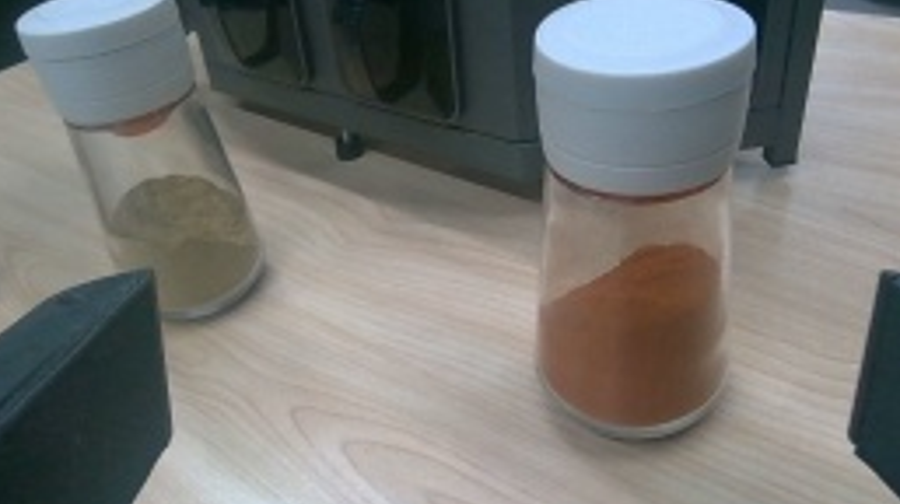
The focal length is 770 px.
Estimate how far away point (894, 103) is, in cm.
43.5
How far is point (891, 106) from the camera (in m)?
0.433
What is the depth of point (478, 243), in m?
0.374
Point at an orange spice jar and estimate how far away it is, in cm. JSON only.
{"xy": [646, 54], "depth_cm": 19.6}
